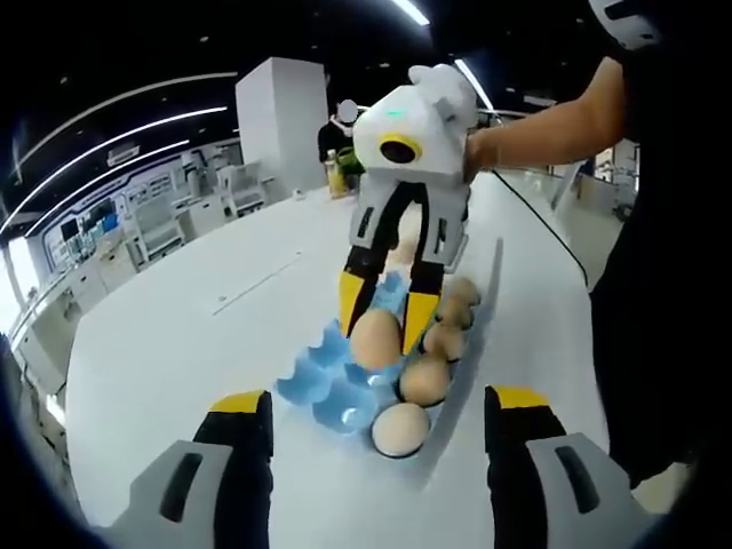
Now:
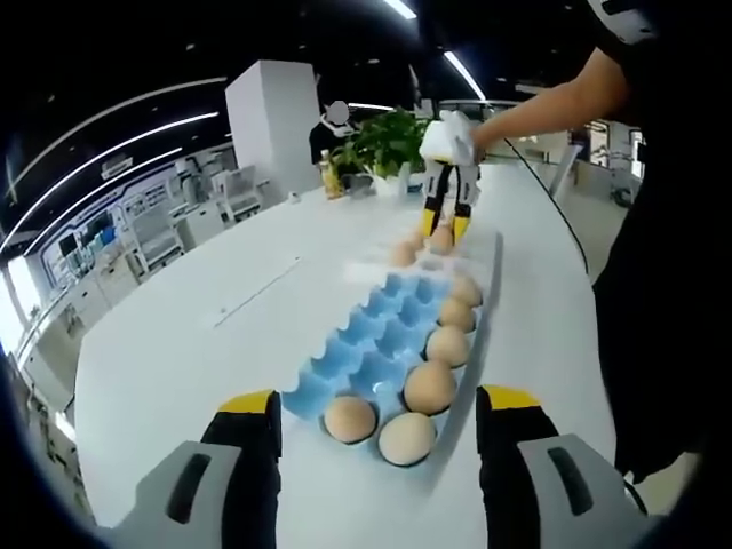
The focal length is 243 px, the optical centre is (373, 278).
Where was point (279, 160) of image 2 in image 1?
[286, 157]
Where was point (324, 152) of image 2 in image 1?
[330, 152]
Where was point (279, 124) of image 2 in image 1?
[287, 122]
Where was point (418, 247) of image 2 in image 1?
hidden
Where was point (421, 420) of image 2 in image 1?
[415, 411]
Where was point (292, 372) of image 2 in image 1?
[288, 359]
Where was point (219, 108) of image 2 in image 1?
[228, 102]
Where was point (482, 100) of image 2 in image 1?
[489, 109]
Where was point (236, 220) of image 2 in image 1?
[238, 215]
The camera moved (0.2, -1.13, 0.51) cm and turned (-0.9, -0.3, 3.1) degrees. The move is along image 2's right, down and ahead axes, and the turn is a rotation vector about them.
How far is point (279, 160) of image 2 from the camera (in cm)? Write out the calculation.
In image 1: (286, 157)
Lens distortion: too large to triangulate
Depth: about 257.4 cm
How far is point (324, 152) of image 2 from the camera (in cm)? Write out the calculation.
In image 1: (330, 152)
Lens distortion: too large to triangulate
Depth: about 86.0 cm
